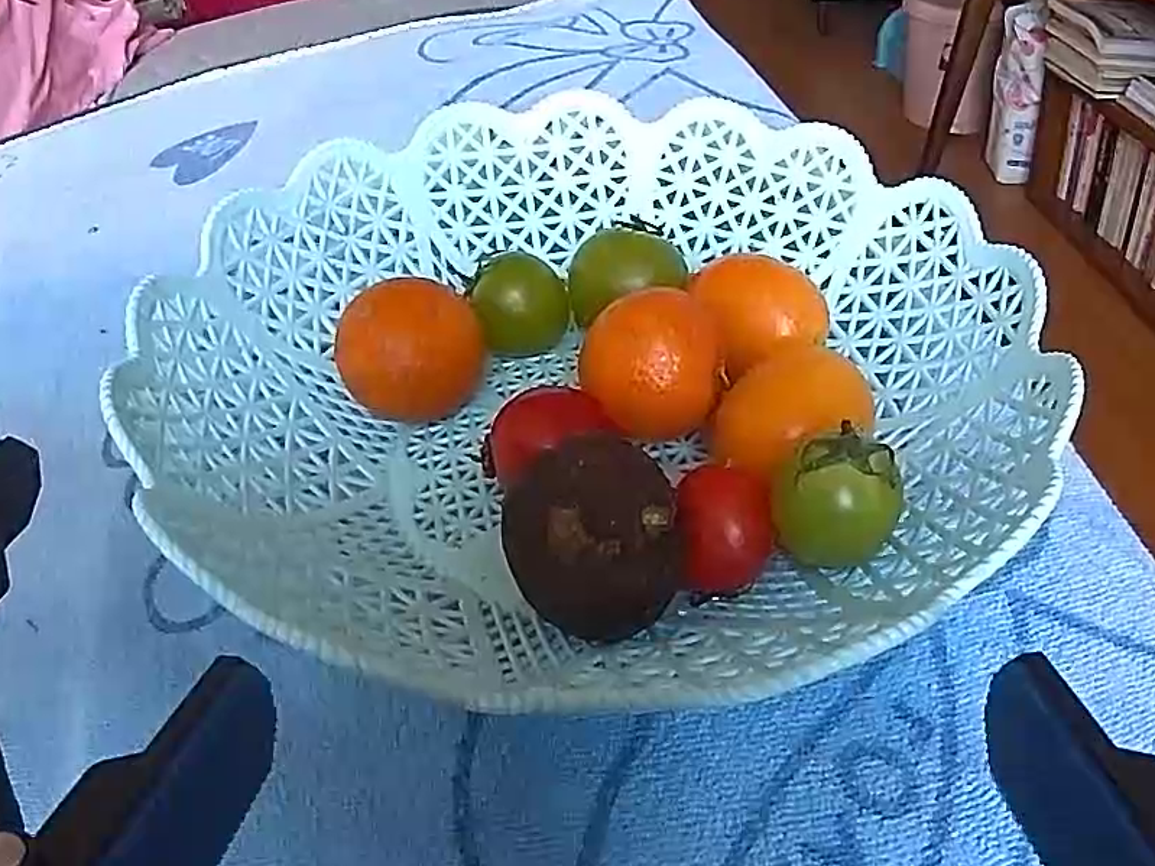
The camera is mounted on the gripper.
If the photo were flipped upside down, which of the green tomato located at (836, 496) or the green fruit located at (619, 262) would end up nearer the bottom edge?
the green fruit
A crop window starts centred on the image; to move it farther from the white lattice fruit basket located at (346, 529), should it slide right or left?
right
If the green tomato located at (836, 496) and the dark round fruit located at (587, 516) were both pushed rightward across the camera's view, which of the green tomato located at (836, 496) or the dark round fruit located at (587, 516) would be in the lead?
the green tomato
The white lattice fruit basket located at (346, 529) sits toward which compass direction, west or east, if this photo was taken with the camera level and looking south?
east
